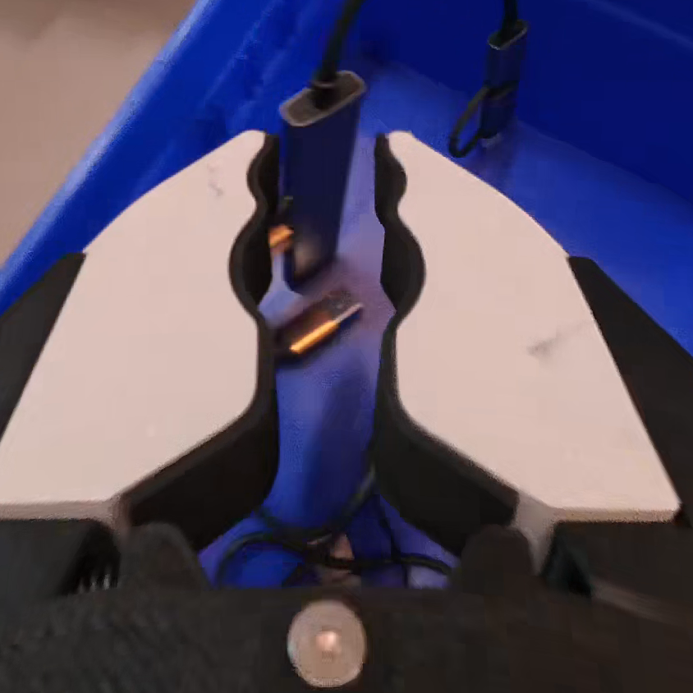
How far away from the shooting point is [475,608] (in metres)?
0.06

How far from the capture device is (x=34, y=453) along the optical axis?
7.2 cm

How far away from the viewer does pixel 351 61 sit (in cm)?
26.3

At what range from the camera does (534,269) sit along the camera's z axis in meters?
0.09

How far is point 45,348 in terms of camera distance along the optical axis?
0.265 ft

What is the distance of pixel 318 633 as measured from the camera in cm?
5.9

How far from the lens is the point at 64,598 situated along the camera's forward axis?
0.06 metres

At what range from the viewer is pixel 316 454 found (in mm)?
246
